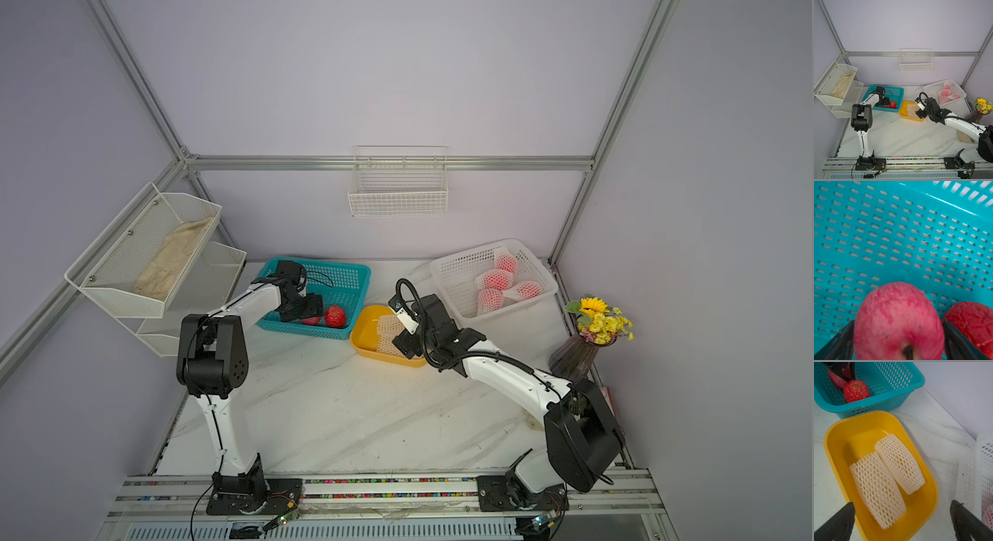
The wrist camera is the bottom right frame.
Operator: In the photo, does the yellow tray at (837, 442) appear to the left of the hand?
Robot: Yes
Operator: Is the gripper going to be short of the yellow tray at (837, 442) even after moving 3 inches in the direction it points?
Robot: Yes
